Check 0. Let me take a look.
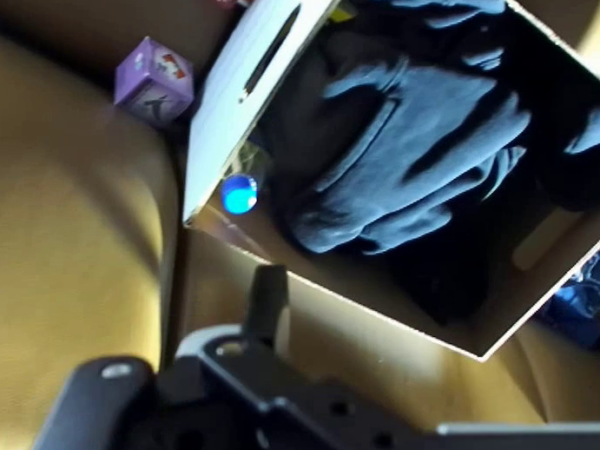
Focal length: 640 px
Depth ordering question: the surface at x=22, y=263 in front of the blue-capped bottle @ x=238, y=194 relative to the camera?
Yes
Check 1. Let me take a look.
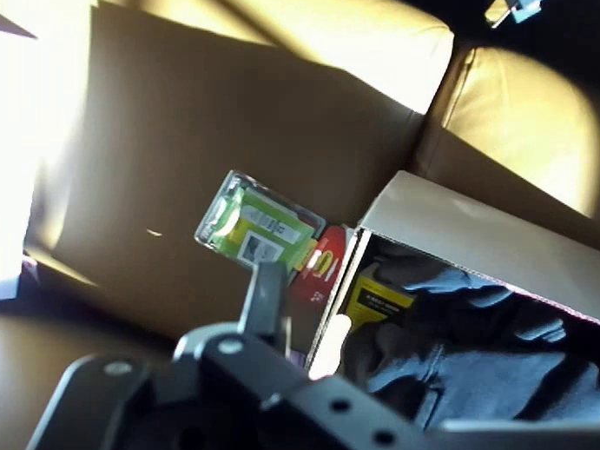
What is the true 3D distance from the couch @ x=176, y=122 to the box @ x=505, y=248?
15.2 inches
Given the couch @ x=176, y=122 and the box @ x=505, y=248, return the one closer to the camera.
The box
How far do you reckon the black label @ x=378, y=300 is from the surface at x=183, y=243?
9.6 inches
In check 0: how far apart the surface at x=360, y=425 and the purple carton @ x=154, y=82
25.9 inches
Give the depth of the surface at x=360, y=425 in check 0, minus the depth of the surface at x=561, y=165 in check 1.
-24.4 inches
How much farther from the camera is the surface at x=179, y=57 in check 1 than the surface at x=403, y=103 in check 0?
5.1 inches
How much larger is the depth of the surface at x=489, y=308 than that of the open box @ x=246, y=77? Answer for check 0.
5.7 inches
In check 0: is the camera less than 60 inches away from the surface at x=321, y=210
Yes
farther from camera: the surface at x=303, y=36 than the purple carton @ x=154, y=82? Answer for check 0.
No
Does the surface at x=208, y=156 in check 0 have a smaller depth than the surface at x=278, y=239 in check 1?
Yes
